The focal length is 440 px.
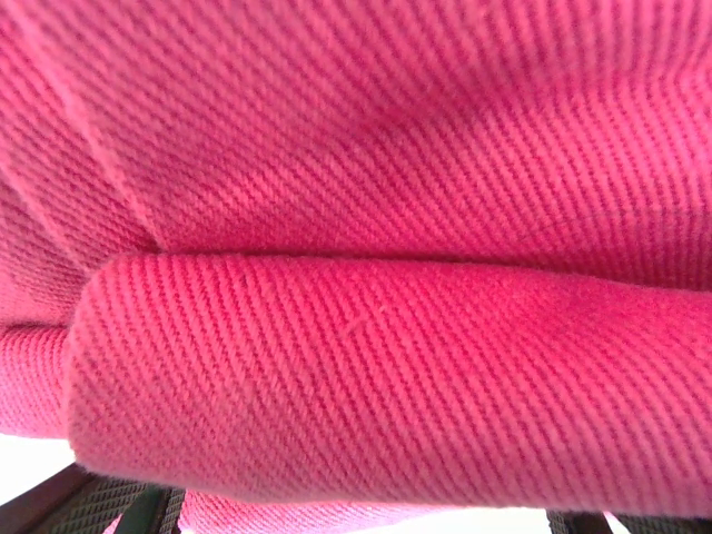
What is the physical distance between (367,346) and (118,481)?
0.145 feet

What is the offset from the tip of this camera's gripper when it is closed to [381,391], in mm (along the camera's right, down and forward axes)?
(2, -16, -33)

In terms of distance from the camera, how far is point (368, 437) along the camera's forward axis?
62 mm

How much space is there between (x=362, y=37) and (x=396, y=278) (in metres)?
0.04

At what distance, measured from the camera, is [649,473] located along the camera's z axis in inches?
2.25

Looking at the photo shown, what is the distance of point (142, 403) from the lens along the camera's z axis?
0.06m

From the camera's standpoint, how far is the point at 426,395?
0.06 metres

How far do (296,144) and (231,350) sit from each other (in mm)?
32

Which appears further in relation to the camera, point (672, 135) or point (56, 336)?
point (56, 336)

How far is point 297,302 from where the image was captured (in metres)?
0.07

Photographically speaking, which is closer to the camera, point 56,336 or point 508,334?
point 508,334

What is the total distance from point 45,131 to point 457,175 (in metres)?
0.06

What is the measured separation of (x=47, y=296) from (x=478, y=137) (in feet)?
0.27

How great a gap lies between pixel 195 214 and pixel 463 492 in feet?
0.19

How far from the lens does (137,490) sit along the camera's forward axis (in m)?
0.07

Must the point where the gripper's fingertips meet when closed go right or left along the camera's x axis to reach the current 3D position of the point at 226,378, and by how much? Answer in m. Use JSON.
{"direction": "left", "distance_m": 0.020}

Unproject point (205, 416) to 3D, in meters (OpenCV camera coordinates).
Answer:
(-0.022, 0.021, 0.064)

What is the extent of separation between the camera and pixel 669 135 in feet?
0.20

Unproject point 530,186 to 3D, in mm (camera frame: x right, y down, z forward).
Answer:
(27, -13, 66)

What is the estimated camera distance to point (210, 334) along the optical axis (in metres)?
0.07

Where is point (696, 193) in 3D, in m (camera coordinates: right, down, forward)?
(0.051, -0.012, 0.064)

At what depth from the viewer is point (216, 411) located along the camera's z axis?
0.06 meters

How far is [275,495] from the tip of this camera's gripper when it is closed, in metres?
0.03

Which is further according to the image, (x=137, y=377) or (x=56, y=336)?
(x=56, y=336)
